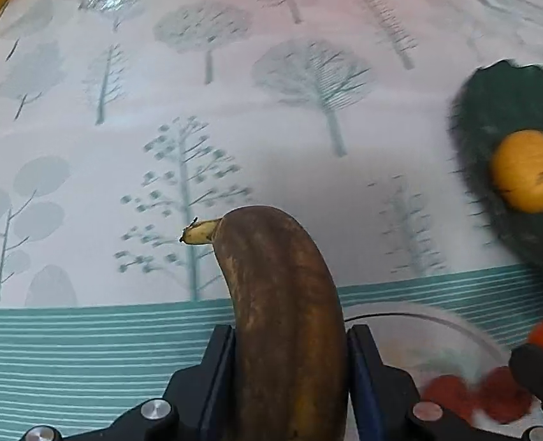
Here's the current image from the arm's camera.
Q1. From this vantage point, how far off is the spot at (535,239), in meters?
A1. From the viewpoint of this photo, the spot at (535,239) is 0.217 m away.

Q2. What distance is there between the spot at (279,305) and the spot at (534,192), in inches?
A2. The distance separating the spot at (279,305) and the spot at (534,192) is roughly 7.7 in.

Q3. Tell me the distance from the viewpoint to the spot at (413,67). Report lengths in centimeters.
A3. The range from the camera to the spot at (413,67) is 30.6 cm.

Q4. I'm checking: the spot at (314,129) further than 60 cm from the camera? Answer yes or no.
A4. no

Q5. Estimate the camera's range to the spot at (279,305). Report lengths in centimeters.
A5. Relative to the camera, the spot at (279,305) sits at a depth of 11.0 cm.

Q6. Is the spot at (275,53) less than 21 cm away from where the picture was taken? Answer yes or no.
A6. no

